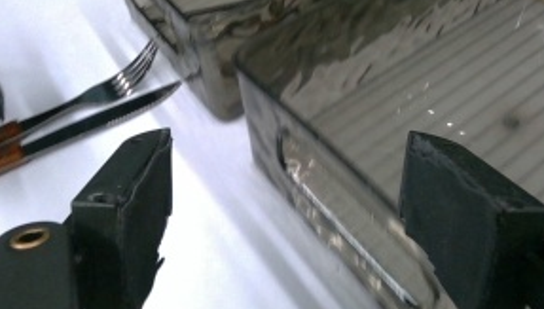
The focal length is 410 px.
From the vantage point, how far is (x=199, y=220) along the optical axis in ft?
0.71

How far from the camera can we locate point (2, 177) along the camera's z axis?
0.796ft

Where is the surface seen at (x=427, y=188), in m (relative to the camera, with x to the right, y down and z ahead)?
(0.033, 0.007, 0.091)

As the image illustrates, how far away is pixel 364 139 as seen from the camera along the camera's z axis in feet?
0.78

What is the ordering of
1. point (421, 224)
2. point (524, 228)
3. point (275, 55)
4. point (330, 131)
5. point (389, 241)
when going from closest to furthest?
point (524, 228), point (421, 224), point (389, 241), point (275, 55), point (330, 131)

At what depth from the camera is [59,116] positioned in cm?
26.2

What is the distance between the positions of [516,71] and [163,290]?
9.55 inches

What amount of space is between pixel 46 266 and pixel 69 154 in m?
0.21

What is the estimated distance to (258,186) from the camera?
0.741ft

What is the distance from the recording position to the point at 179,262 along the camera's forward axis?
0.20 meters

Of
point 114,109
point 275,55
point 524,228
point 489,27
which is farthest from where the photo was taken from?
point 489,27

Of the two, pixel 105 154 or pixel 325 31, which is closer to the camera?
pixel 325 31

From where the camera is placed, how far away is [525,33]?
280 millimetres

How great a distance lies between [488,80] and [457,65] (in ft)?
0.07

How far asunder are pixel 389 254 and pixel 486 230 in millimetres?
81

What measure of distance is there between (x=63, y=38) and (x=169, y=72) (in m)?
0.11

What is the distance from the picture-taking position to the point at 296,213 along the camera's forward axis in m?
0.21

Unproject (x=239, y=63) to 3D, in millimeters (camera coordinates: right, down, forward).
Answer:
(-14, -38, 171)

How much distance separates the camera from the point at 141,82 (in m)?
0.28

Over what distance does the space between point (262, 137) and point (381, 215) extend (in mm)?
76

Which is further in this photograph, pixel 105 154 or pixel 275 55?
pixel 105 154

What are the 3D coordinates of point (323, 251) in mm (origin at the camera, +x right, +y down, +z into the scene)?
(24, 46, 203)
